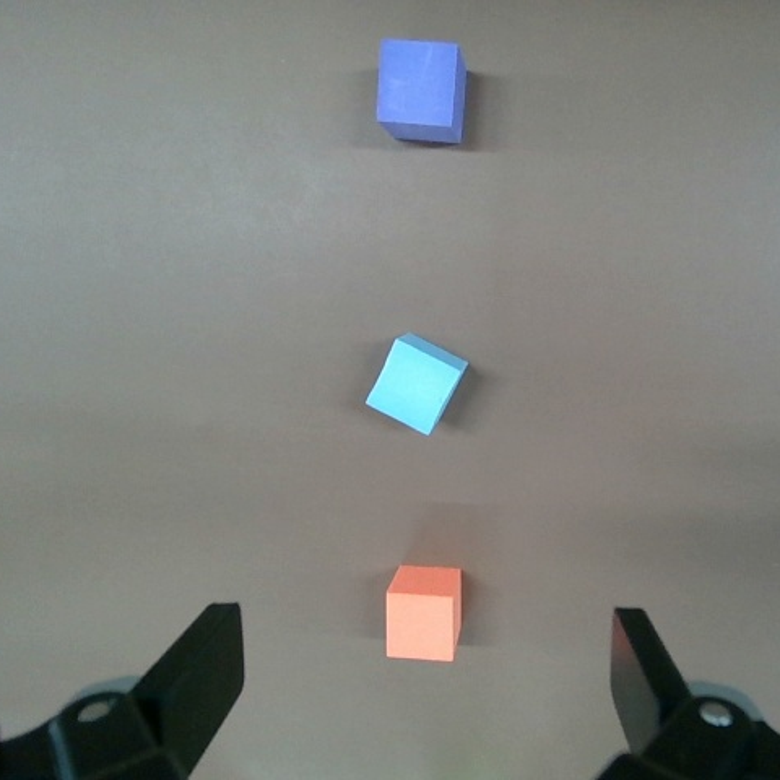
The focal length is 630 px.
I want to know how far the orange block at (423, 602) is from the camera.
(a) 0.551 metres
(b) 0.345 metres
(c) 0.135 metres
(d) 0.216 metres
a
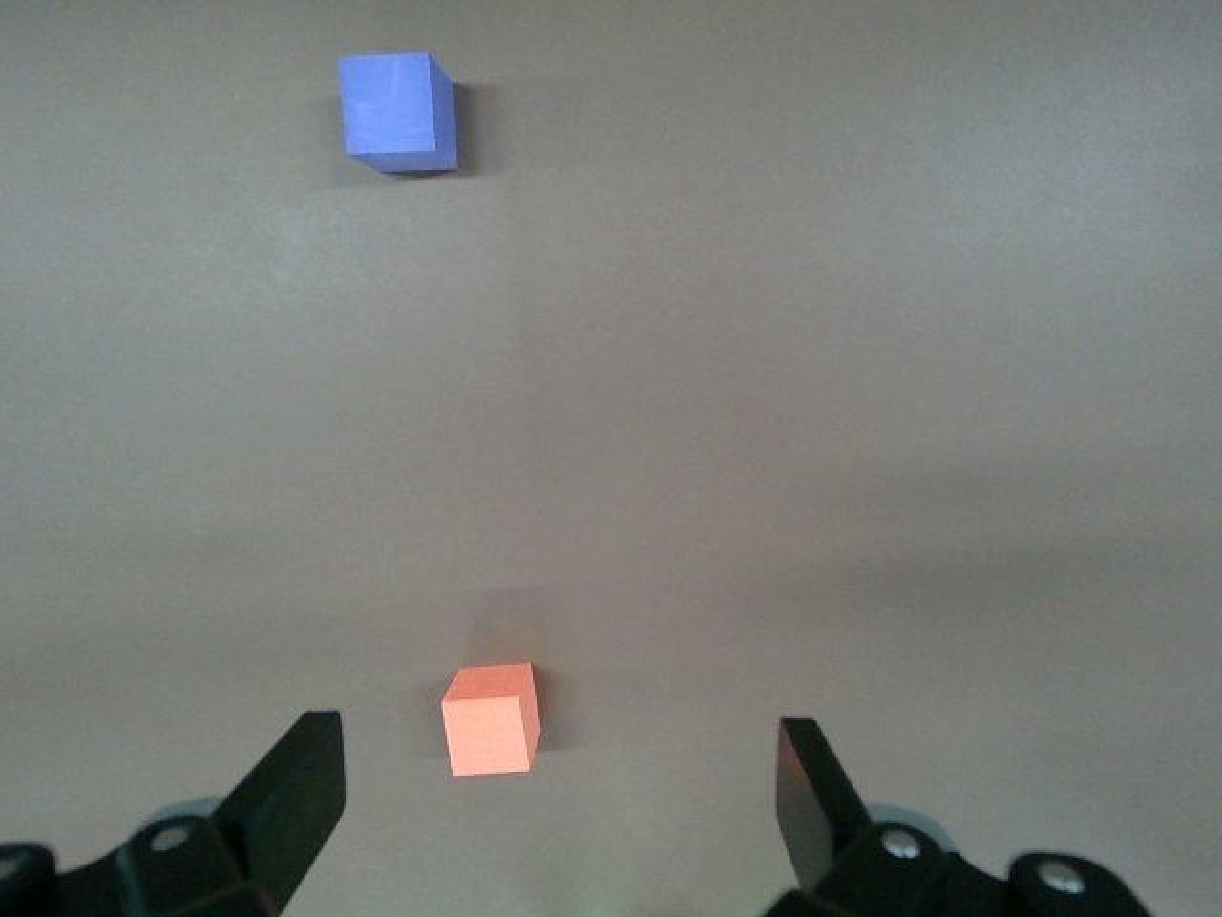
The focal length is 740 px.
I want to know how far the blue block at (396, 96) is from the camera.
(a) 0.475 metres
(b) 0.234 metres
a
